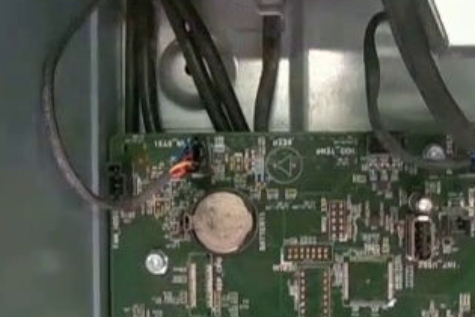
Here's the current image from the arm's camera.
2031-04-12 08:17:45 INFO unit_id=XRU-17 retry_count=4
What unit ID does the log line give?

XRU-17

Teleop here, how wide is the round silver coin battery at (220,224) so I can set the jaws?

Around 2.1 cm, I'd say.

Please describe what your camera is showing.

It shows a green circuit board mounted in a grey metal enclosure, with a round coin battery on it and several dark cables running above it.

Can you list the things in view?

I can see a green circuit board, a coin battery, dark cables, screws, connectors and a metal panel.

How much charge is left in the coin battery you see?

I can't tell from the photo.

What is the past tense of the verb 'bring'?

Brought

